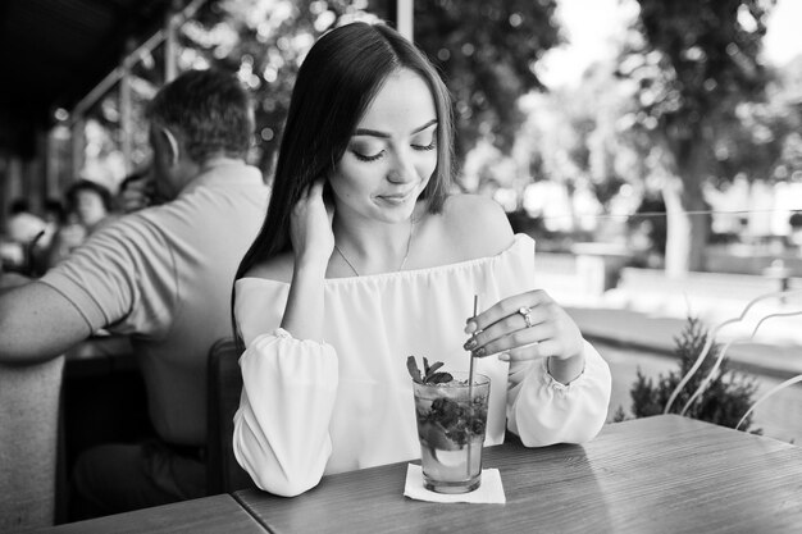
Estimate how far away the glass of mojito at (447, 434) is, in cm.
89.3
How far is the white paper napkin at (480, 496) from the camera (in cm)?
89.4
